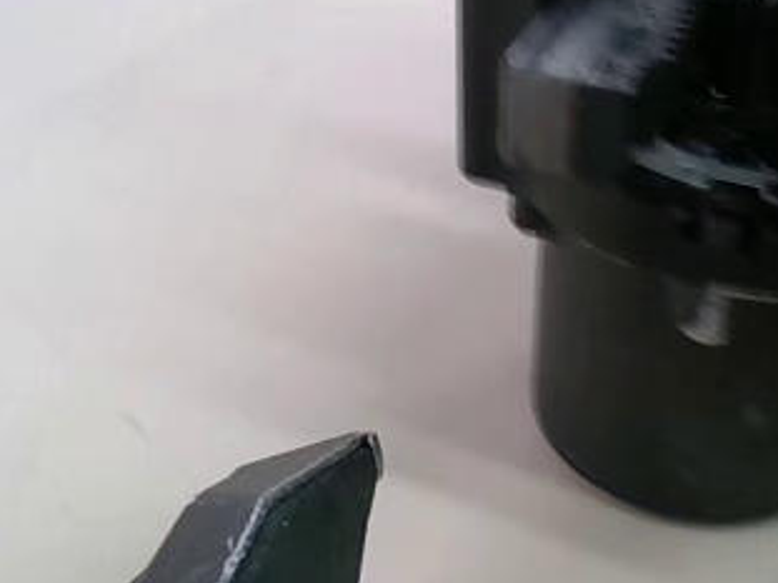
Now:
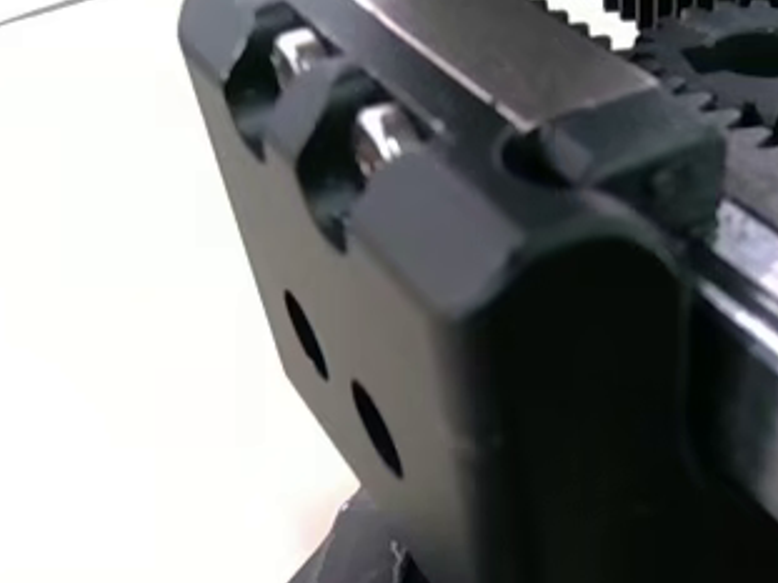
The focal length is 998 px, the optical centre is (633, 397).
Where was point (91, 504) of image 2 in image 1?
[261, 424]
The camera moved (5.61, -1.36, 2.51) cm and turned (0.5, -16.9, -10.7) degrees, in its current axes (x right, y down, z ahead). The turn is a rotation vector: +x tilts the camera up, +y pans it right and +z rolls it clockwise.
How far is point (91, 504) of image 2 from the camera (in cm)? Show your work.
Match in image 1: (261, 424)
Lens distortion: small
Without the rotation = (261, 424) rotated by (-0.5, 16.9, 10.7) degrees = (570, 392)
Parallax in x = 570 - 91 = 479 px
Pixels from centre = 570 - 633 = -63 px
Depth = (focal length * move right - pixels from centre * move ahead) / parallax = (998 * 5.61 - (-63) * 2.51) / 479 = (5598.78 - (-158.13)) / 479 = 5756.91 / 479 = 12.0 cm
